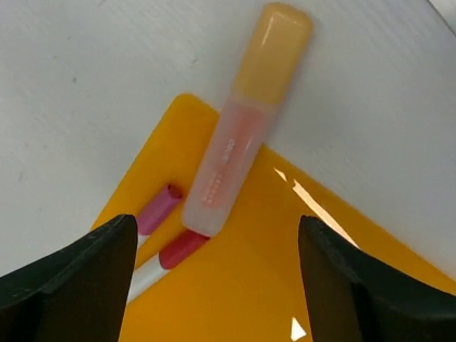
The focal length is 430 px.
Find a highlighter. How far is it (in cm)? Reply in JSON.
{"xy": [280, 37], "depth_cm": 18.0}
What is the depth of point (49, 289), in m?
0.083
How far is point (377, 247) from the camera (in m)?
0.227
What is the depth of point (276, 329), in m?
0.252
